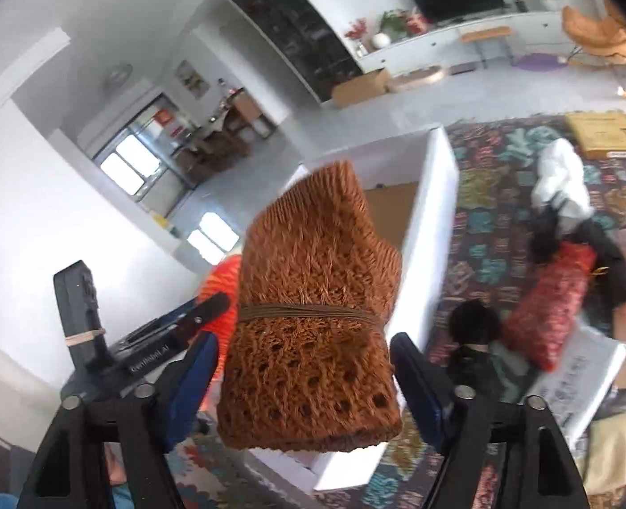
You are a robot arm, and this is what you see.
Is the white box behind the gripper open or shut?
The white box is open.

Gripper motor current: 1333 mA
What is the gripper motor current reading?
The gripper motor current is 1333 mA.

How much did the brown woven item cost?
The photo can't show what it cost, so I can't tell.

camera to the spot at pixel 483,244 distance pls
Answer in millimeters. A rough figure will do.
The spot at pixel 483,244 appears at a camera distance of 318 millimeters.

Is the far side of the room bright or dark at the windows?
It is very bright there, with the daylight washed out to white.

